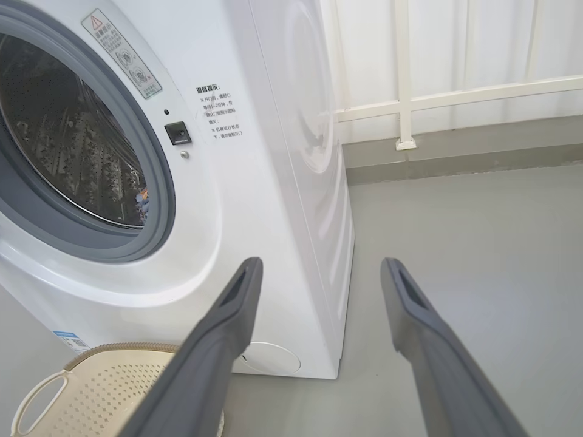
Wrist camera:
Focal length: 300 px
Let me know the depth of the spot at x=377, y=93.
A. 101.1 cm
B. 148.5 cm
A.
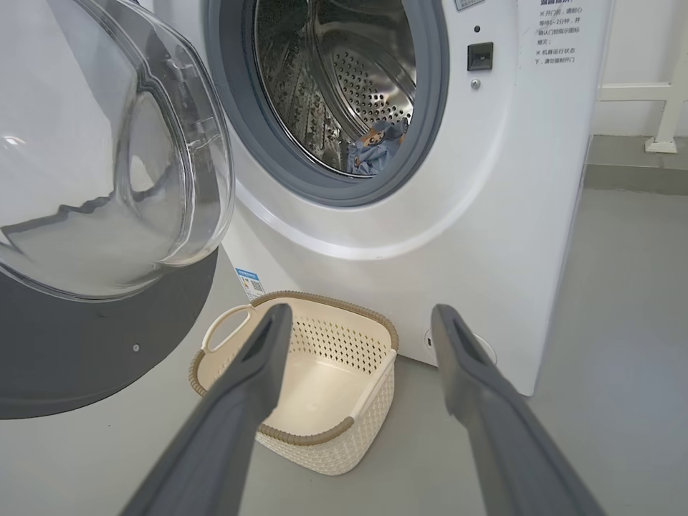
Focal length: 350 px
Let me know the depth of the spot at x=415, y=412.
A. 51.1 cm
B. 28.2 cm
A.
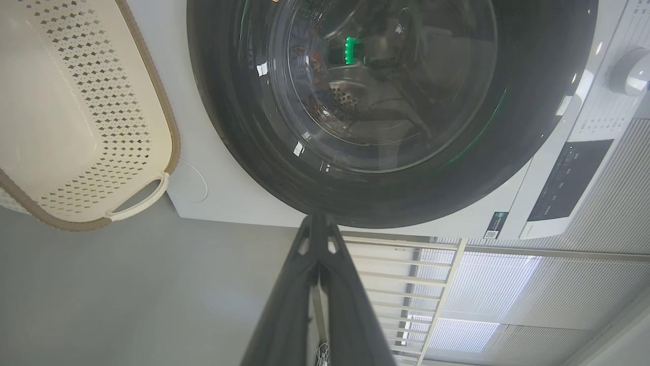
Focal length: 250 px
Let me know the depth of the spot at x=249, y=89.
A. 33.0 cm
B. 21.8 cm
A.
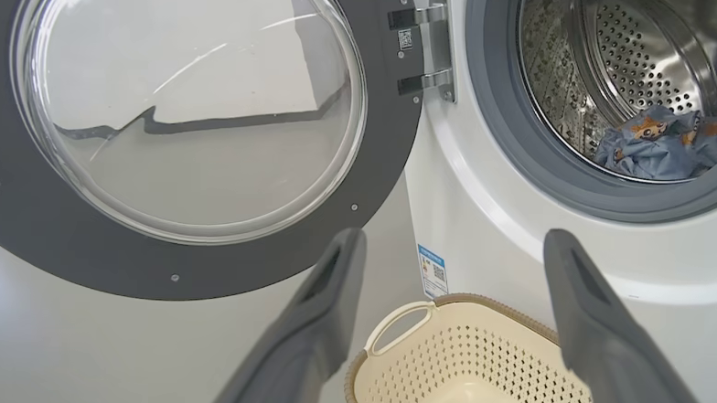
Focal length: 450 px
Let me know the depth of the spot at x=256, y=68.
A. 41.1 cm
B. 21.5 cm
A.
